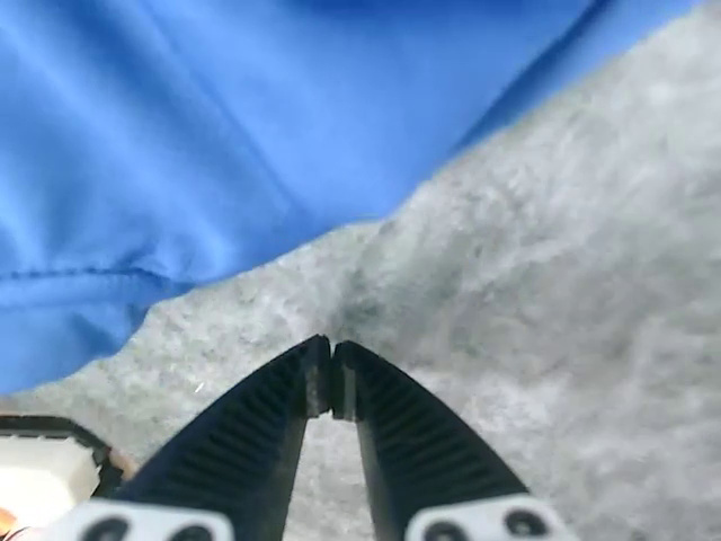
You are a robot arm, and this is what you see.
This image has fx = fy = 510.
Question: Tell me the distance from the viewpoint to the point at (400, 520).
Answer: approx. 7.9cm

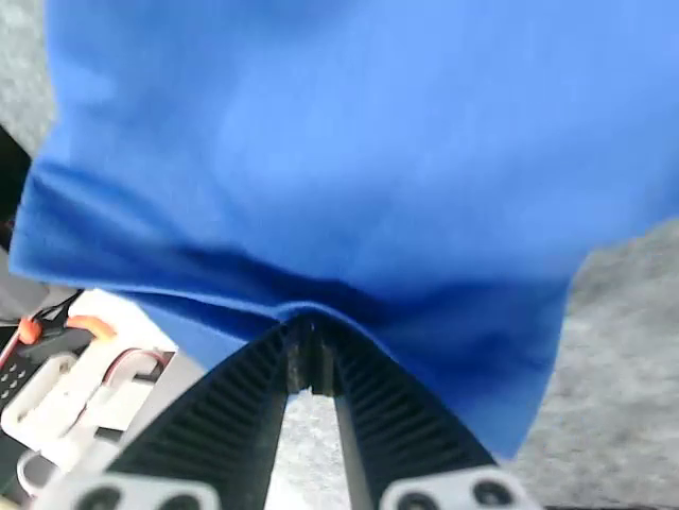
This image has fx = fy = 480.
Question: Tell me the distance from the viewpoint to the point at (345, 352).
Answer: approx. 11.8cm

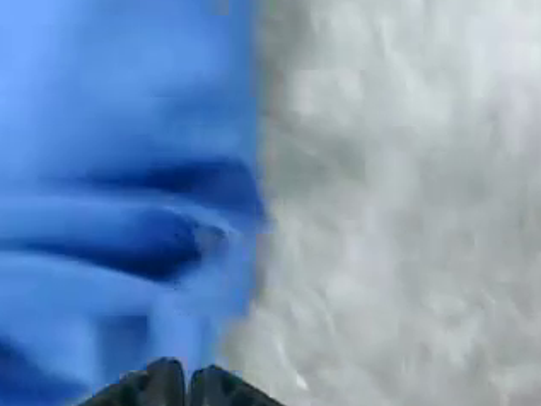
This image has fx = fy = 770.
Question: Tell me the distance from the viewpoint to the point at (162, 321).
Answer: approx. 22.4cm

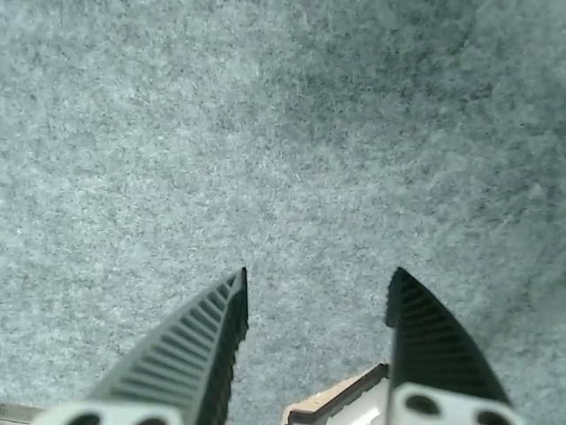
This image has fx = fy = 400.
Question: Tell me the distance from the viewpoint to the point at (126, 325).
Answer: approx. 22.4cm

